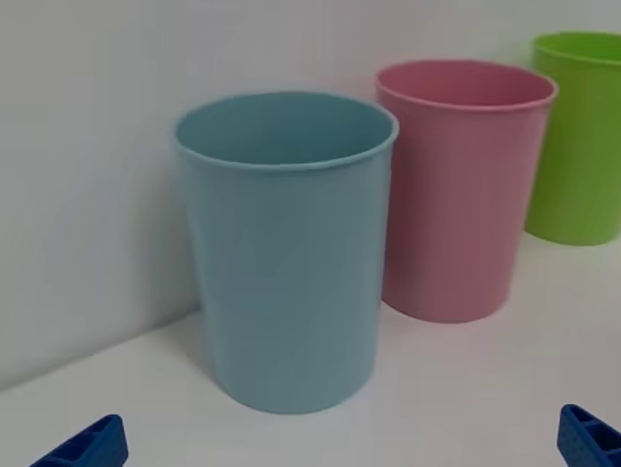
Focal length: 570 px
1. Please tell me how long the light blue bin @ column 287, row 263 is.
~0.269 m
2. Looking at the picture, what's the actual width of the light blue bin @ column 287, row 263?
~0.144 m
3. What's the 3D distance the green bin @ column 595, row 139 to the light blue bin @ column 287, row 263?
~0.425 m
